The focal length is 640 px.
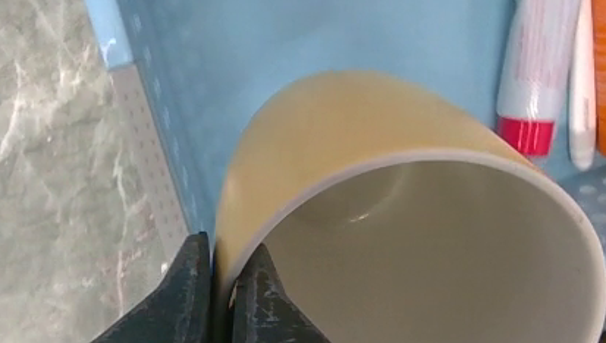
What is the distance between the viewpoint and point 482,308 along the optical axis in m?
0.166

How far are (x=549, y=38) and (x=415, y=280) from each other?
189mm

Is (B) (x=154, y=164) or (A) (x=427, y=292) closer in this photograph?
(A) (x=427, y=292)

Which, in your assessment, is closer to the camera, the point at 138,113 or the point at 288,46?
the point at 138,113

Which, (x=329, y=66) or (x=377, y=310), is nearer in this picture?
(x=377, y=310)

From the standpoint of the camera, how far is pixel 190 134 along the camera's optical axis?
319mm

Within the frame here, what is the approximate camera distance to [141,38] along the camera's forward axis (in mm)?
265

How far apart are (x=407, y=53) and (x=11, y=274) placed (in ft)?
0.779

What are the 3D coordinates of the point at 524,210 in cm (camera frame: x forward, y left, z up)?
(15.2, -5.2, -0.9)

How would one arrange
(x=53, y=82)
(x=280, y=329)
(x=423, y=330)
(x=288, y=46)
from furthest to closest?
(x=288, y=46)
(x=53, y=82)
(x=423, y=330)
(x=280, y=329)

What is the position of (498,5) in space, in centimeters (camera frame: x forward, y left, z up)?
(34.1, -10.2, 8.8)

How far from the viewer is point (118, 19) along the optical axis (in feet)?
0.729

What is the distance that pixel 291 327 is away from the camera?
0.092 metres

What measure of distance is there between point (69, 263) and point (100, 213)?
0.105ft

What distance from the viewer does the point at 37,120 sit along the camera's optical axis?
11.95 inches

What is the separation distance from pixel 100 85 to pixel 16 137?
48 mm

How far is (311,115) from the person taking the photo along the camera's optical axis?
14.9 centimetres

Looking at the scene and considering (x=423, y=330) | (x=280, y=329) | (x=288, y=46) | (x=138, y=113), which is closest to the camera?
(x=280, y=329)

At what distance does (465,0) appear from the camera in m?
0.338

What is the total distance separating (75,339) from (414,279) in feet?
0.739

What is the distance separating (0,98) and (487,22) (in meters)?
0.252

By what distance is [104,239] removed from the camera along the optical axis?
32.6cm

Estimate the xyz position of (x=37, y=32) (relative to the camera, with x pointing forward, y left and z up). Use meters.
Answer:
(0.294, 0.127, 0.066)
